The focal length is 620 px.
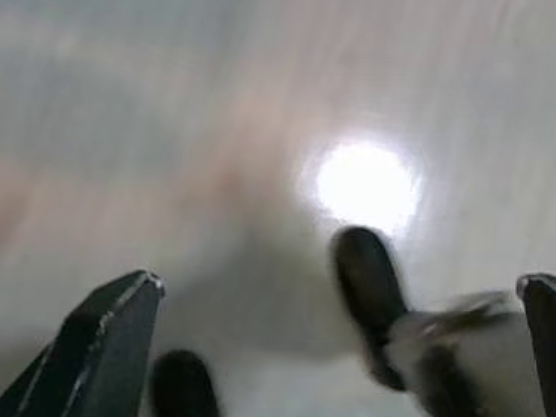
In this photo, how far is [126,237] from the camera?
61.6cm

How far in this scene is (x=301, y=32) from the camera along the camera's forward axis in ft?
2.082

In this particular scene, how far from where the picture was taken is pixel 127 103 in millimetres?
623

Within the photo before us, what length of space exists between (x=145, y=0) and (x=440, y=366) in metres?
0.465

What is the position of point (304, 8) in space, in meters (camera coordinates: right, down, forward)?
(0.027, -0.207, 0.635)

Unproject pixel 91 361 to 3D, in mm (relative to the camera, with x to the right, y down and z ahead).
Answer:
(-24, 20, 81)

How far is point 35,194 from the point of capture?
2.014 feet

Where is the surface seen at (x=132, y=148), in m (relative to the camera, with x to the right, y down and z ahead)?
(-0.145, -0.060, 0.620)

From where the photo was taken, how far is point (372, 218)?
639 millimetres

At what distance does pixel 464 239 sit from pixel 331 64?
0.231m

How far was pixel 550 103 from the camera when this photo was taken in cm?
65.3

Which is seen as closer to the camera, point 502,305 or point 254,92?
point 502,305

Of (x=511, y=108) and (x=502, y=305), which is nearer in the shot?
(x=502, y=305)

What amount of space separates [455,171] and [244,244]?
0.771 ft

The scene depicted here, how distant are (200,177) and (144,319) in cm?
52.5

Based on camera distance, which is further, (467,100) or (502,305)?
(467,100)

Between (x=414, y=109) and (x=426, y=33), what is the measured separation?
8.2cm

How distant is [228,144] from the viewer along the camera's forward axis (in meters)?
0.627

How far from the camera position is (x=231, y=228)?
24.59 inches

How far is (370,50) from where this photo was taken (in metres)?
0.639

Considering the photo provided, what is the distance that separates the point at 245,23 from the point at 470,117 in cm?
25.5
